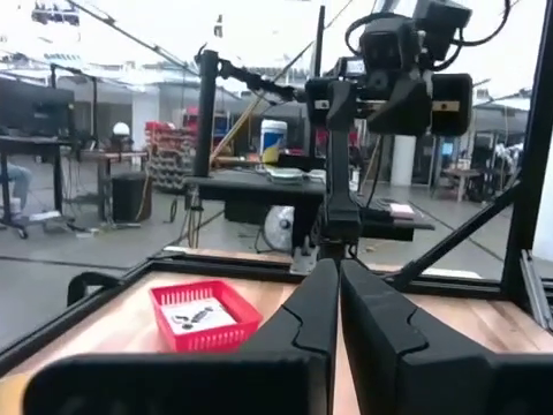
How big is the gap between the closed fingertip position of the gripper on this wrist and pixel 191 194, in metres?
1.18

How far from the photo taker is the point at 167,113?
459.5cm

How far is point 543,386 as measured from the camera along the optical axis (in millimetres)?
33

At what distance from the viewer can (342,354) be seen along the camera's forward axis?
1.692 feet

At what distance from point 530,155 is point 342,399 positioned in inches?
21.53

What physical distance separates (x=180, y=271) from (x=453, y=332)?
75.6 cm

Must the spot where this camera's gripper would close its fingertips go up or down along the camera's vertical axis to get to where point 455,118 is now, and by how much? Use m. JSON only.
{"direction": "up", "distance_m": 0.113}

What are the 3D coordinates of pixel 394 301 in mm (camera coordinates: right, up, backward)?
(25, -19, -75)

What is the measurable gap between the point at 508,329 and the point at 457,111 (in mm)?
450

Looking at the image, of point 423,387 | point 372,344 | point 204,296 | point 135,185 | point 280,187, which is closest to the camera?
point 423,387

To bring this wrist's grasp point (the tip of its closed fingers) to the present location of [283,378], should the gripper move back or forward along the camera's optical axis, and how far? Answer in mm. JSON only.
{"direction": "back", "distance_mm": 74}

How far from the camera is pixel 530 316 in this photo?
66.8 centimetres

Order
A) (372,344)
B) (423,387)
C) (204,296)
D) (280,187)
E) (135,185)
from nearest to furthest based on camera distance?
(423,387) < (372,344) < (204,296) < (280,187) < (135,185)

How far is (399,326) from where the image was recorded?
0.211ft

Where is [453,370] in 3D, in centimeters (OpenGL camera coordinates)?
(2.0, -1.8, -4.0)

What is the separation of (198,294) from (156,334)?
0.270 feet

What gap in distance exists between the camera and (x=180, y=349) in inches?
17.44

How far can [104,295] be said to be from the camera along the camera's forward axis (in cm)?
62.0

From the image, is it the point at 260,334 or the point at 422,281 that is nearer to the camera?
the point at 260,334

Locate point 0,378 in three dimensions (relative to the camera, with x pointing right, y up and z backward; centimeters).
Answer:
(-30.7, -19.1, -43.5)

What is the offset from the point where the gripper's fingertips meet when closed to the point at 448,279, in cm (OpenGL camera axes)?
(36.0, -13.8, -68.2)

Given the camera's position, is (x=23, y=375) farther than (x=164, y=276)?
No

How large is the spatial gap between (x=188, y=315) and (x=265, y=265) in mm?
315

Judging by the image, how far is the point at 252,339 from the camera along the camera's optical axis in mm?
62

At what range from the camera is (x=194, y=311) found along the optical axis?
0.53 m

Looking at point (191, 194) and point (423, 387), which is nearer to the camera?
point (423, 387)

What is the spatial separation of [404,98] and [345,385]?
346 mm
